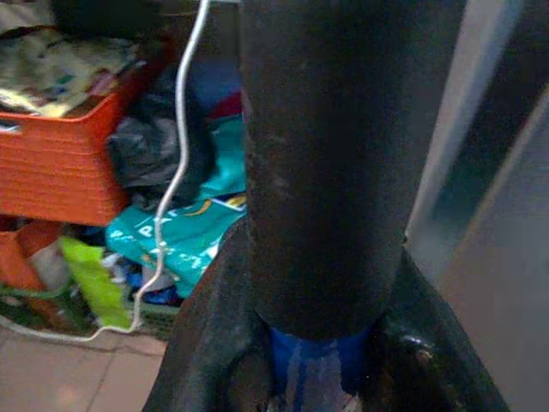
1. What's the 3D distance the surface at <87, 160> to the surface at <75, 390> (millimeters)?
around 665 millimeters
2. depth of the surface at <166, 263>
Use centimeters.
around 52.6 centimeters
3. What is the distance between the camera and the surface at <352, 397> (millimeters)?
around 69 millimeters
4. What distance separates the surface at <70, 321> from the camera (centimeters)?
around 82.2 centimeters
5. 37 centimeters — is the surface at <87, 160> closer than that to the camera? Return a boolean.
false
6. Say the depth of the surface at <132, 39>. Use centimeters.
around 60.8 centimeters
